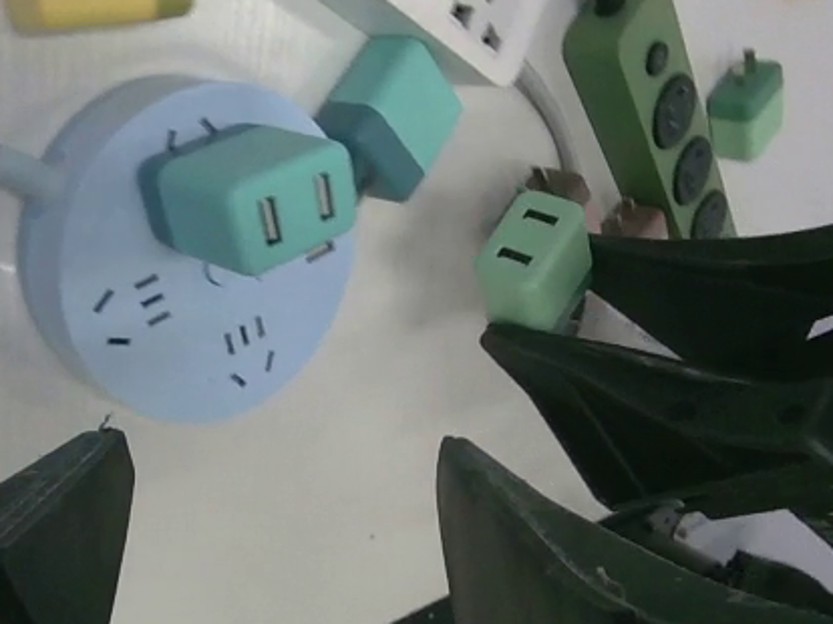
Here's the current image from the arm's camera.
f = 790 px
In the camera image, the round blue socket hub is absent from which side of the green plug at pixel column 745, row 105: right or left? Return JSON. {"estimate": "right"}
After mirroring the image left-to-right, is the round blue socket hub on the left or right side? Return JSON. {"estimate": "right"}
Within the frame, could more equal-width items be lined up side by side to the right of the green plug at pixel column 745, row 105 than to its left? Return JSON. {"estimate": "no"}
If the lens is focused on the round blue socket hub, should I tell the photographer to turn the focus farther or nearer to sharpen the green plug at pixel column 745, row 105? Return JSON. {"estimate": "farther"}
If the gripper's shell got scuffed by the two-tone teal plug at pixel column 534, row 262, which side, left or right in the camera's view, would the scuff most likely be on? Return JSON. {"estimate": "right"}
